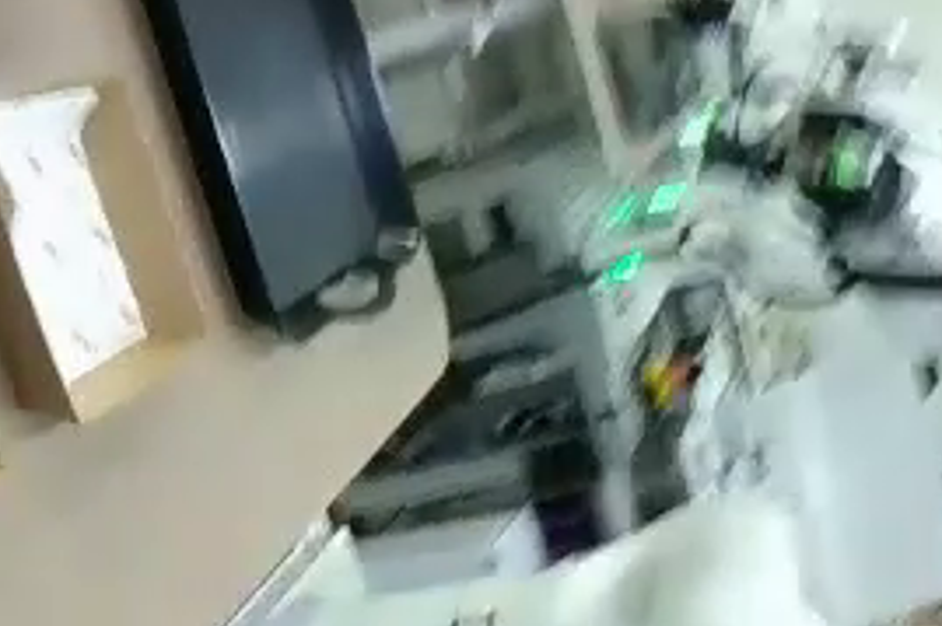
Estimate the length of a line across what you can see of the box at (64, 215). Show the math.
Real size: about 15.1 cm
Edge pixels: (25, 100), (128, 401)
Size in pixels = sqrt((128 - 25)^2 + (401 - 100)^2) = 318 px
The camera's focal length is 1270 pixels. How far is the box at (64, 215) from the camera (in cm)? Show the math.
Distance from the camera = focal length * real size / size in pixels = 1270 * 15.1 / 318 = 60.3 cm
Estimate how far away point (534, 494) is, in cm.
249.8
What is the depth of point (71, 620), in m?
0.514
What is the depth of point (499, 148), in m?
2.410
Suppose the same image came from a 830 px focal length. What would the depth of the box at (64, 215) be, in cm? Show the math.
Distance from the camera = focal length * real size / size in pixels = 830 * 15.1 / 318 = 39.4 cm
